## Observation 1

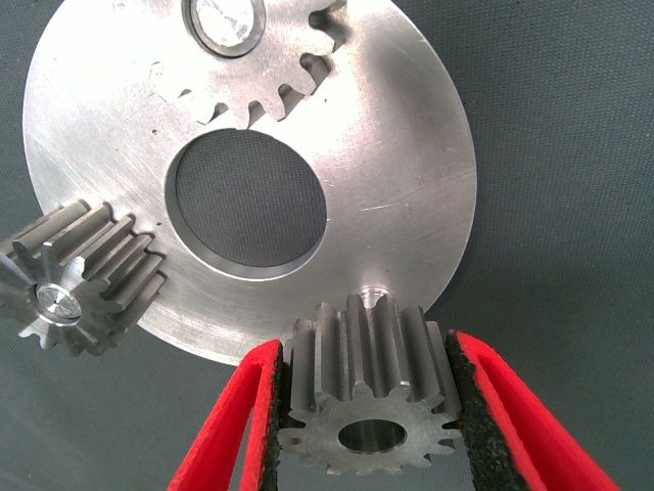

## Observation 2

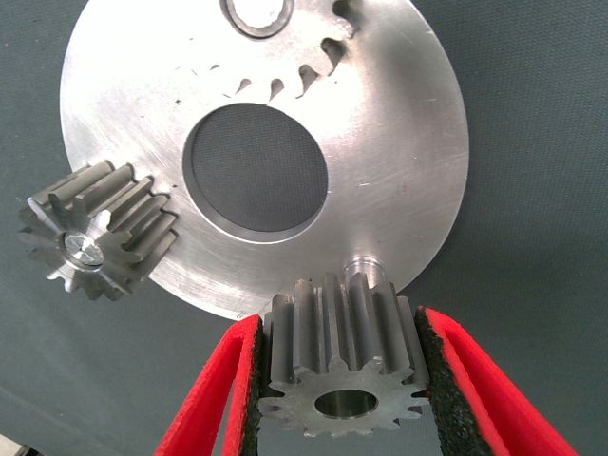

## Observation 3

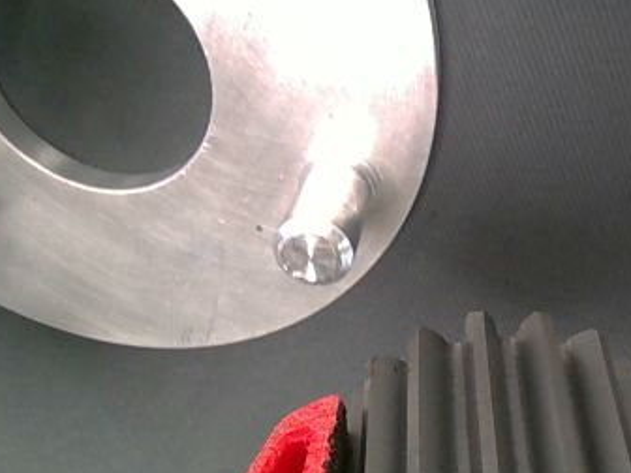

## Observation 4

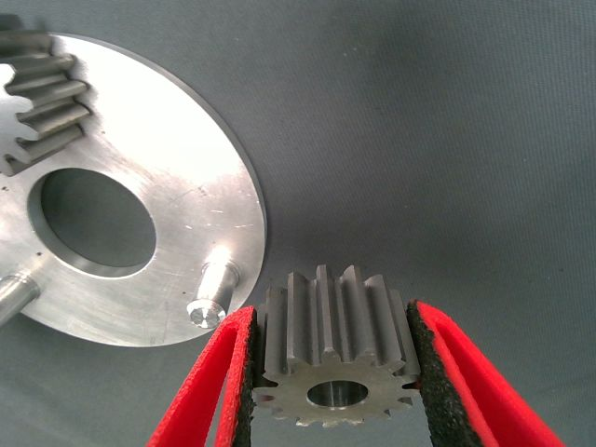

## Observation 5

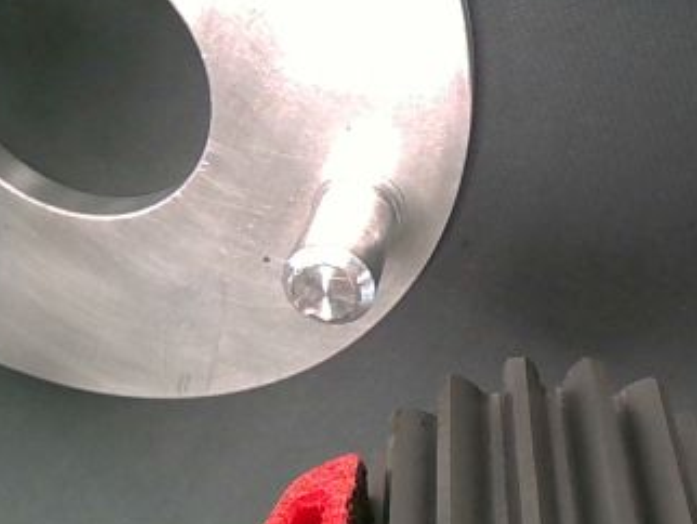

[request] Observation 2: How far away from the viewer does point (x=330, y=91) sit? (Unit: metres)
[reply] approximately 0.103m
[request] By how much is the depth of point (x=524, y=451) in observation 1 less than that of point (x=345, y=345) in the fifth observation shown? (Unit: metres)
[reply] 0.093m
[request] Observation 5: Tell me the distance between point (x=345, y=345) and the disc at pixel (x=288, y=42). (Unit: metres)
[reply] approximately 0.056m
